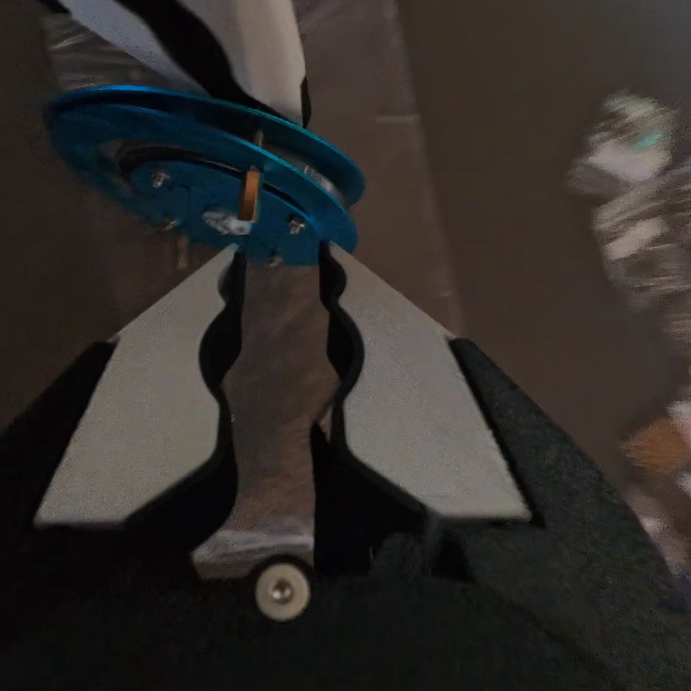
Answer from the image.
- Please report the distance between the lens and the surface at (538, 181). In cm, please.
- Roughly 26.1 centimeters.
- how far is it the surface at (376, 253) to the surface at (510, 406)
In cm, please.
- Roughly 17.6 centimeters.
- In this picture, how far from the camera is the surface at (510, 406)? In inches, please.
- Roughly 3.4 inches.
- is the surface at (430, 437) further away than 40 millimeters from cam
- Yes.
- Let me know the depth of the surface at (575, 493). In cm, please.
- Roughly 7.3 centimeters.
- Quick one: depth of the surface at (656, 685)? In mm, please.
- Roughly 57 millimeters.
